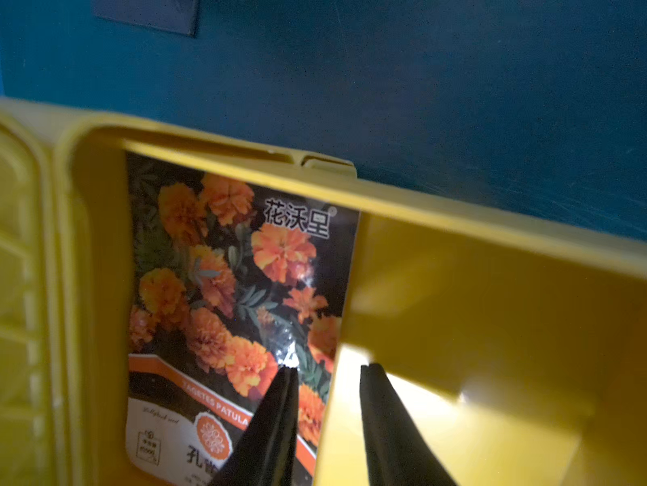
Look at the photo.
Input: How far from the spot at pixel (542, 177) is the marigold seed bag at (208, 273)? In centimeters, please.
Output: 16.8 centimeters
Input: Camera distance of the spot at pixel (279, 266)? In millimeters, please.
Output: 108 millimeters
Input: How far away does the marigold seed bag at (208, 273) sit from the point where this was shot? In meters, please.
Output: 0.116 meters
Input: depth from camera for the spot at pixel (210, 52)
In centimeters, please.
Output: 21.2 centimeters
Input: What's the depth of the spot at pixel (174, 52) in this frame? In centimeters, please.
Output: 22.8 centimeters
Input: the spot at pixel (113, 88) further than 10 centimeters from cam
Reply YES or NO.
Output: YES
